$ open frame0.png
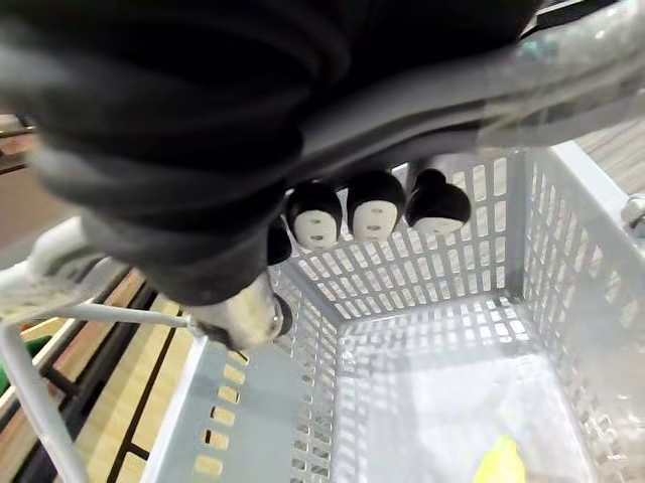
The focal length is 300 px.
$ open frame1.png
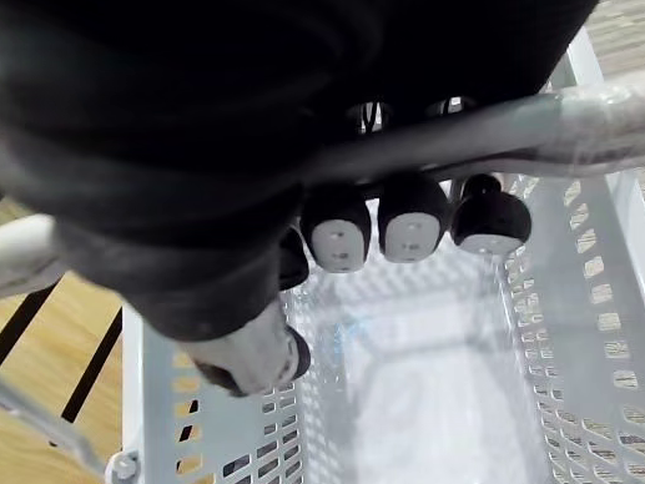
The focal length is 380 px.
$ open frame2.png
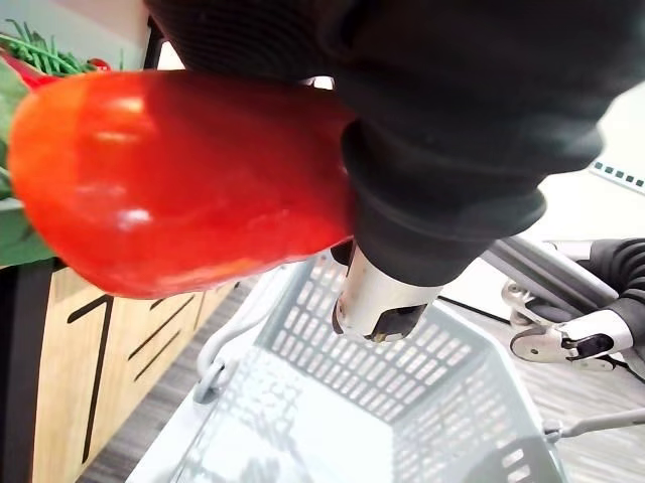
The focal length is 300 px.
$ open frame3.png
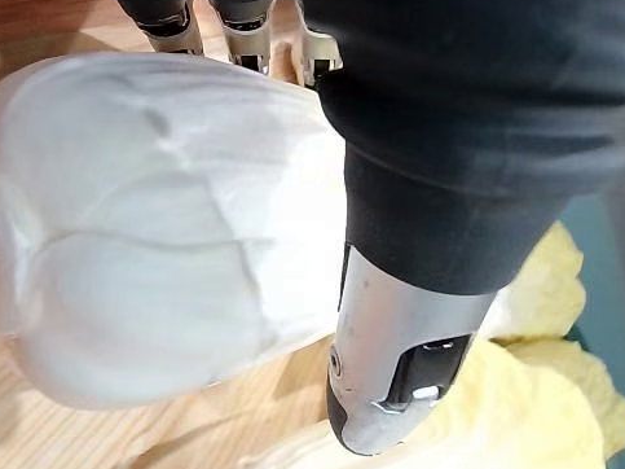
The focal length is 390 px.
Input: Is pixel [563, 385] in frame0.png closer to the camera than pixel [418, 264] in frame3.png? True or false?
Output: false
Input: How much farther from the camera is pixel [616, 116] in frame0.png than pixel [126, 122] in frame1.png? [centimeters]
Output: 2.2 centimetres
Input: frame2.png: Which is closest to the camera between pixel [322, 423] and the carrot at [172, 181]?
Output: the carrot at [172, 181]
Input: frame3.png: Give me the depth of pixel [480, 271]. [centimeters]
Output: 6.5 centimetres
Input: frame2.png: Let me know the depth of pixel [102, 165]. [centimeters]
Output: 6.1 centimetres
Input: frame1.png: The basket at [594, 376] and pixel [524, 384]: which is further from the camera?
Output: pixel [524, 384]
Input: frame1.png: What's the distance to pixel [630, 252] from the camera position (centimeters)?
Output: 13.5 centimetres
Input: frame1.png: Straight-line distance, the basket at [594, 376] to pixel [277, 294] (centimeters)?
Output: 17.8 centimetres
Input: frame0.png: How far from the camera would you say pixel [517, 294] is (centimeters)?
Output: 32.7 centimetres
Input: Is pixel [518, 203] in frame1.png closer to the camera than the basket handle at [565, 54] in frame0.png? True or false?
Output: false
